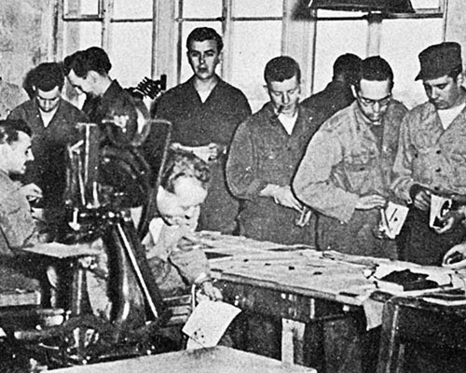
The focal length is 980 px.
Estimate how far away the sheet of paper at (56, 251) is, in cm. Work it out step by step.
Edges: (21, 248), (100, 253)
Actual size ≈ 19.1 cm
Size in pixels = √((100 − 21)² + (253 − 248)²) = 79 px
Distance = focal length × actual size ÷ size in pixels = 980 × 19.1 ÷ 79 = 236.9 cm
